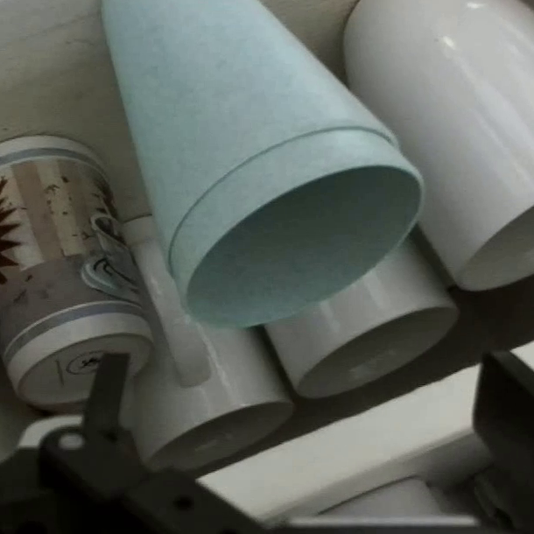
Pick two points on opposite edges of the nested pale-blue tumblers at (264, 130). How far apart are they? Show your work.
Actual span ≈ 7.7 cm
Edge pixels: (140, 165), (361, 103)
Span in pixels = √((361 − 140)² + (165 − 103)²) = 230 px
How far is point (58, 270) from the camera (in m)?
0.29
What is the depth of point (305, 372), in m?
0.33
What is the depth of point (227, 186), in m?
0.19
